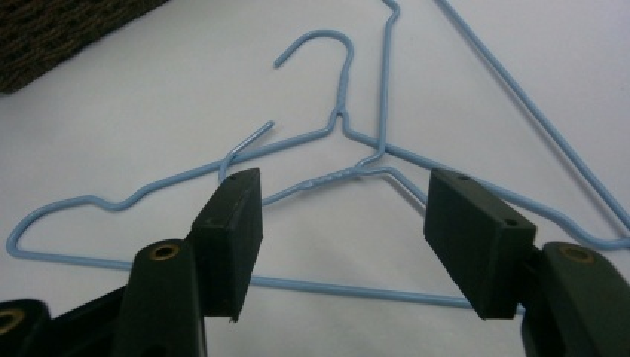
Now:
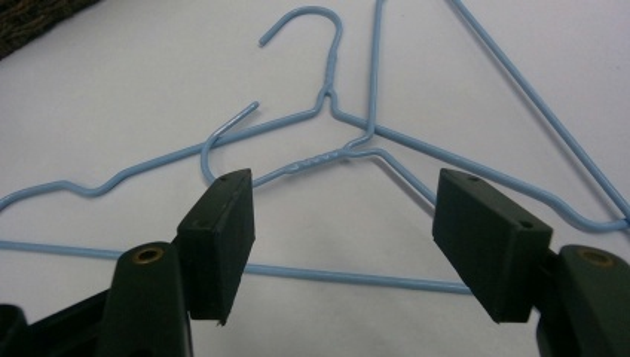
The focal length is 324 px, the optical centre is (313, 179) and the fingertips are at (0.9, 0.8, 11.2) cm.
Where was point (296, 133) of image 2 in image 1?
[309, 151]
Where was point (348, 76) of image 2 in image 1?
[359, 96]
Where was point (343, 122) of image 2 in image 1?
[356, 141]
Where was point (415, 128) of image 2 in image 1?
[424, 147]
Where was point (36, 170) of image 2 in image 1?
[64, 185]
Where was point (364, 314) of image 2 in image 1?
[374, 327]
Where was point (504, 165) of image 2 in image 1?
[512, 185]
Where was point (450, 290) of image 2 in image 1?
[459, 305]
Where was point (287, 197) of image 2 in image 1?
[301, 213]
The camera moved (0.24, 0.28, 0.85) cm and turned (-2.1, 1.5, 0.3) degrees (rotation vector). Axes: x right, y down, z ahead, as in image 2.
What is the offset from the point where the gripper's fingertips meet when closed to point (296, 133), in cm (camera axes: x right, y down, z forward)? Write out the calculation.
Same point in image 1: (309, 151)
Lens distortion: small
With the camera's turn undone = (309, 151) rotated by (2.1, -1.5, -0.3) degrees = (300, 139)
Parallax in y = 139 − 133 = 6 px, too small to triangulate
Depth ≈ 19.9 cm
Right of the camera = (x − centre x) × depth / focal length = (296 − 313) × 19.9 / 324 = -1.0 cm
Down from the camera = (y − centre y) × depth / focal length = (133 − 179) × 19.9 / 324 = -2.8 cm
From the fingertips = (right, down, depth) − fingertips = (-1.0, -2.8, 19.9) − (0.9, 0.8, 11.2) = (-1.9, -3.6, 8.7) cm
Between the fingers? no
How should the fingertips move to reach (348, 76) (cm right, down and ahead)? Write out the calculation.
Same point in image 1: (359, 96)
Lens distortion: small
With the camera's turn undone = (359, 96) rotated by (2.1, -1.5, -0.3) degrees = (350, 83)
Parallax in y = 83 − 76 = 7 px, too small to triangulate
Depth ≈ 21.5 cm
Right of the camera = (x − centre x) × depth / focal length = (348 − 313) × 21.5 / 324 = 2.3 cm
Down from the camera = (y − centre y) × depth / focal length = (76 − 179) × 21.5 / 324 = -6.8 cm
From the fingertips = (right, down, depth) − fingertips = (2.3, -6.8, 21.5) − (0.9, 0.8, 11.2) = (1.4, -7.6, 10.3) cm
Between the fingers? no
